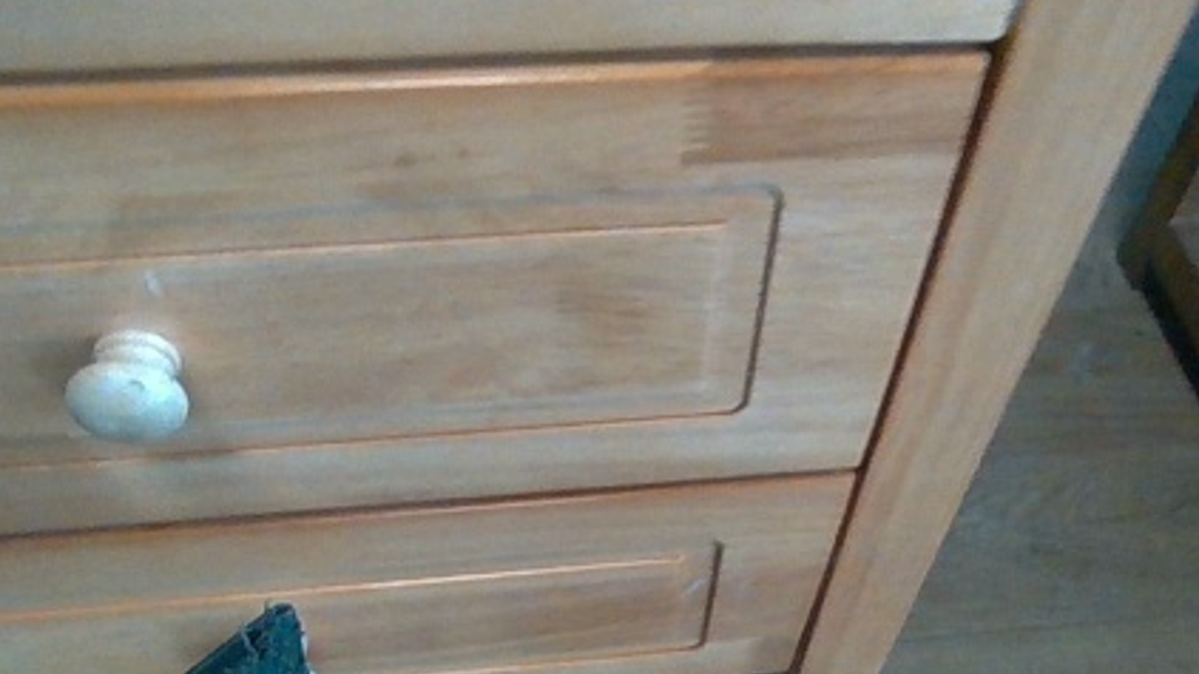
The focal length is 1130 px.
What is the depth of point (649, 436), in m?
0.31
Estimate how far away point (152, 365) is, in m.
0.25
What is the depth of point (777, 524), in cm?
36.0
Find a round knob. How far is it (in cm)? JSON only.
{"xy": [126, 396], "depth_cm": 24.5}
